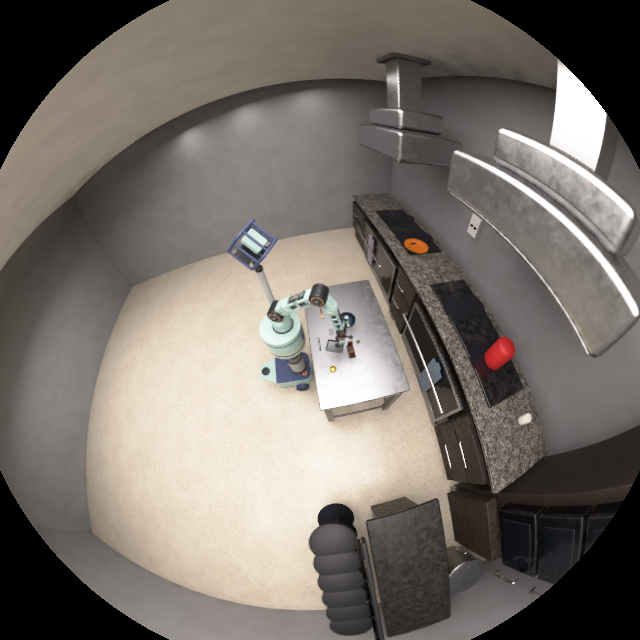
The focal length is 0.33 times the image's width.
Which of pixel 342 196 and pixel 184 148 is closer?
pixel 184 148

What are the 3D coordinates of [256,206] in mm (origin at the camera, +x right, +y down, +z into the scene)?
(-1209, -2160, 3541)

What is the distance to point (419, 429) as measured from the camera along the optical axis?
194.5 centimetres

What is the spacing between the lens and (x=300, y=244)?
404.5 centimetres

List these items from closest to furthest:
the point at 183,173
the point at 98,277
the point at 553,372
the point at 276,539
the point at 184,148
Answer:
the point at 553,372 → the point at 276,539 → the point at 184,148 → the point at 183,173 → the point at 98,277

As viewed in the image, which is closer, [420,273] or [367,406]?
[420,273]

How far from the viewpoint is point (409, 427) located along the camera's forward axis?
1978 mm

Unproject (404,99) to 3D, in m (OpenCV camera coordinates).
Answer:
(0.783, -2.044, 1.093)

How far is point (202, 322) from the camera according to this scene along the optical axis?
3132mm

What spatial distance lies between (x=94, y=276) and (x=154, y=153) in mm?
3051

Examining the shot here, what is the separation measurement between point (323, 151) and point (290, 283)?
95.60 inches

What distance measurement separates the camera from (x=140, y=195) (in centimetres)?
258.5

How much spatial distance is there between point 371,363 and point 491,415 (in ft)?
3.562

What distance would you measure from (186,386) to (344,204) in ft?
13.818

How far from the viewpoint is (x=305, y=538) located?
1.354 metres

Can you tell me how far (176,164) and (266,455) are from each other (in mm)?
4654

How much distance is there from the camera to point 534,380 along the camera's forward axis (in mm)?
1230

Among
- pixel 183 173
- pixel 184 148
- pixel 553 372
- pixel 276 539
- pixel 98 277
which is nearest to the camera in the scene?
pixel 553 372

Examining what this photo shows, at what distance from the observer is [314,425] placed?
2121 millimetres

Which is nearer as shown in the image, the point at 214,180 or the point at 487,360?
the point at 487,360

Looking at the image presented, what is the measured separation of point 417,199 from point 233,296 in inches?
135.61

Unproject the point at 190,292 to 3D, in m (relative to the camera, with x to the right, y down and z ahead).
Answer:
(-2.532, -0.538, 3.618)

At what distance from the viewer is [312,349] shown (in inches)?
68.95
